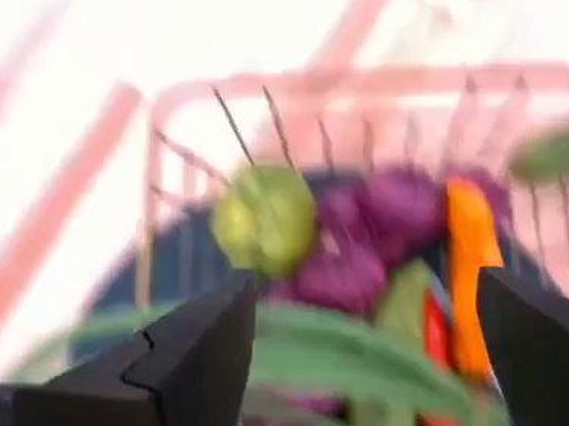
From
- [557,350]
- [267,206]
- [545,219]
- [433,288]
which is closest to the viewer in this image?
[557,350]

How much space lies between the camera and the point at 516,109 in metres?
0.353

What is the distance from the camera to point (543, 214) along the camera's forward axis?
0.335 meters

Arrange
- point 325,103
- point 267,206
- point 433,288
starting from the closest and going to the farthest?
point 267,206 → point 433,288 → point 325,103

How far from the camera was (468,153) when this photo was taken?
35.1 centimetres

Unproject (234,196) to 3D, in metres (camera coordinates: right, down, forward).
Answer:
(-0.026, -0.009, 0.262)

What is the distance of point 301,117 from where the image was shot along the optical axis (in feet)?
1.227

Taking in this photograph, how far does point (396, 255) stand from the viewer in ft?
0.926

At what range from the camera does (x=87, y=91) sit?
0.402 metres

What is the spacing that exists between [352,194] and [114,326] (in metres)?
0.150

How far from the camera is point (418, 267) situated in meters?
0.292

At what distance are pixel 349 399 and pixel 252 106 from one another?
0.738 feet

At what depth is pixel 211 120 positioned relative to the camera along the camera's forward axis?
38.3 cm

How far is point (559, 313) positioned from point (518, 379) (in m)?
0.016

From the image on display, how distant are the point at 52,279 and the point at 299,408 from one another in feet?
0.723

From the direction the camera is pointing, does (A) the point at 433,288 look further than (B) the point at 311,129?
No

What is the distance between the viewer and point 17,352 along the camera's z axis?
36.4 centimetres

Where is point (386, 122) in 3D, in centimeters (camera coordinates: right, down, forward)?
(7.7, -6.9, 36.5)

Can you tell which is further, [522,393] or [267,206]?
[267,206]

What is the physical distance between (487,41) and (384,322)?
0.781ft

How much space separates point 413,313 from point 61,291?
0.252m

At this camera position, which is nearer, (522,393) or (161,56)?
(522,393)

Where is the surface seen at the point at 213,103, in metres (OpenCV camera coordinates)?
(-0.055, -0.085, 0.386)
